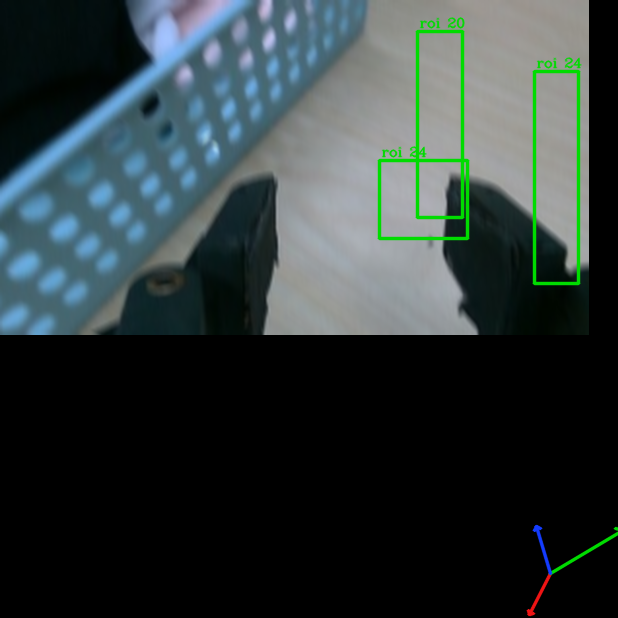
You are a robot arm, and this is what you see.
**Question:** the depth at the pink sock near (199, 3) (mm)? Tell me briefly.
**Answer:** Estimated at 257 millimetres.

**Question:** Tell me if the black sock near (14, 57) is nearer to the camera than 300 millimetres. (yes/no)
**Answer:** yes

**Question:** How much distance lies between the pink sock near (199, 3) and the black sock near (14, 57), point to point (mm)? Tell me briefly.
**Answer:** roughly 100 millimetres

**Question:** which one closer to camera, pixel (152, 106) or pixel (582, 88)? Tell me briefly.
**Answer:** Looks like pixel (152, 106).

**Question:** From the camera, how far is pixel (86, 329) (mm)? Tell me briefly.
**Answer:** Somewhere near 173 millimetres.

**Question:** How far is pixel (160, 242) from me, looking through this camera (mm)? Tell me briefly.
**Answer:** Maybe 189 millimetres.

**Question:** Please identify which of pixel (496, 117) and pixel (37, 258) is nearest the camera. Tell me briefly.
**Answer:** Closer: pixel (37, 258)

